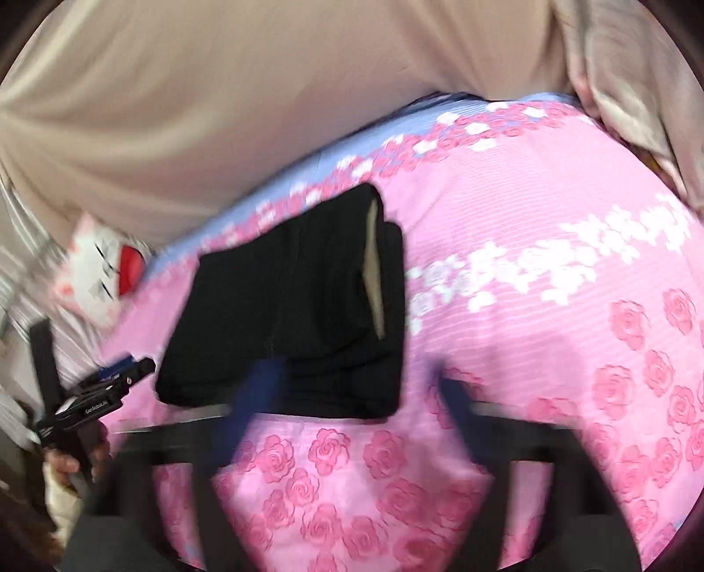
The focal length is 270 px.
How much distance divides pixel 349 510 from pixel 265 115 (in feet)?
1.644

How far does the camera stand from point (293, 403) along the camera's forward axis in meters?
0.185

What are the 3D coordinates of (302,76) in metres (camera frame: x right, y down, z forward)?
(-0.072, -0.317, 0.312)

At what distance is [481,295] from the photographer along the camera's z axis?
0.178 meters

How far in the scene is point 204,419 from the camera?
7.3 cm

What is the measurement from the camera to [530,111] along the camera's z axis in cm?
27.8

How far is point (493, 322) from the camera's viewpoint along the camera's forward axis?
0.162 meters

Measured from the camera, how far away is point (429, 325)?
186 millimetres

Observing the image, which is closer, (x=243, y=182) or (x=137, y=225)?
(x=243, y=182)

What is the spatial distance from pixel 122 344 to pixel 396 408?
751 mm

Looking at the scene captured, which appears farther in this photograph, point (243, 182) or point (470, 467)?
point (243, 182)

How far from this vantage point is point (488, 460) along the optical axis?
0.056 m

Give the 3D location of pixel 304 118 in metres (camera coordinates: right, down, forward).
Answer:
(-0.076, -0.282, 0.386)

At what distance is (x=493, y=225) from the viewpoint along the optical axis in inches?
8.25

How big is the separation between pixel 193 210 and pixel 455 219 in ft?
2.059

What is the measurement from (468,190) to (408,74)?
0.838 feet

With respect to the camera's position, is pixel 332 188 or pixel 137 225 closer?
pixel 332 188
